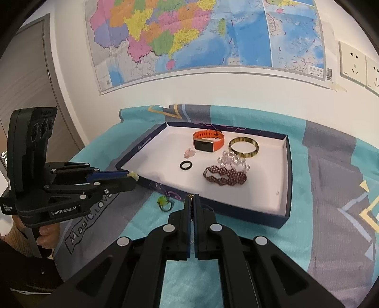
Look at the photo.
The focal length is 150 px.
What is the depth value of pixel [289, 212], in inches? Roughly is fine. About 5 inches
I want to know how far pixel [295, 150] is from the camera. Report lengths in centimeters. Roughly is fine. About 24 centimeters
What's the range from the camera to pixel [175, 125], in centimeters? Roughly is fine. About 36 centimeters
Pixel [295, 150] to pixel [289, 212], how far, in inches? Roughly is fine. About 7 inches
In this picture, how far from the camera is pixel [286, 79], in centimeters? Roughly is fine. About 23 centimeters
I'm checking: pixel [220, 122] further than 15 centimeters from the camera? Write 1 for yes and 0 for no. 1
